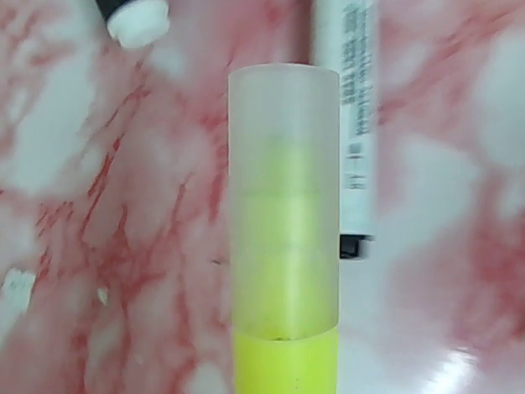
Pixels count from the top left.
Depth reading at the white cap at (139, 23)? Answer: 0.120 meters
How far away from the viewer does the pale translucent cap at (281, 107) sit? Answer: 0.070 meters
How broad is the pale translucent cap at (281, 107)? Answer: 0.014 meters
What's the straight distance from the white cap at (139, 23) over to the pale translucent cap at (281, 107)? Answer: 0.070 meters
